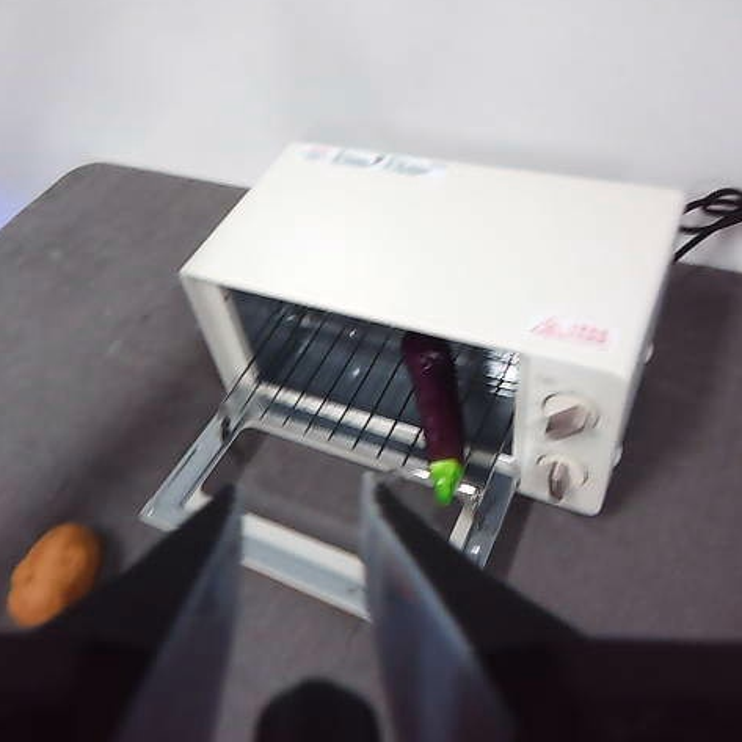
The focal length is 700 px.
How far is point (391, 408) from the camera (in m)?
0.673
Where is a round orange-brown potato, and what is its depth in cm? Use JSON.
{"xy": [55, 573], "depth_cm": 59.2}
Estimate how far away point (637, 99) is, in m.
0.696
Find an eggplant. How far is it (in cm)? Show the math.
Location: (429, 361)
Opposite edges: (420, 420), (460, 410)
Apparent span = √((460 − 420)² + (420 − 410)²) = 41 px
Physical span ≈ 3.2 cm
Distance = focal length × physical span / apparent span = 700 × 3.2 / 41 = 54.6 cm
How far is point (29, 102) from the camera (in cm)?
112.9
